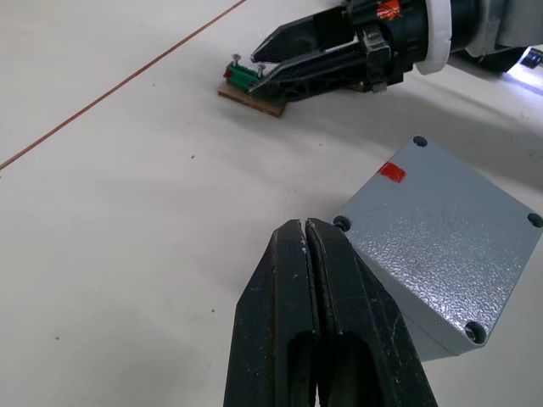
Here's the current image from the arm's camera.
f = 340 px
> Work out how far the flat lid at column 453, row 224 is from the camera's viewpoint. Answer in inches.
Roughly 5.6 inches.
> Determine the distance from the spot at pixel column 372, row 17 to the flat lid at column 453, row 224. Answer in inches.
Roughly 4.8 inches.
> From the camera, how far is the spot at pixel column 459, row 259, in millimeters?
Roughly 133 millimeters.
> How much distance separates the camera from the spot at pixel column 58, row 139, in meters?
Roughly 0.215 meters.
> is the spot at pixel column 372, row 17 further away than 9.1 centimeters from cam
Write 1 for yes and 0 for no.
1
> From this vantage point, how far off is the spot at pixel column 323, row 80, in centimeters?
Roughly 20.8 centimeters.
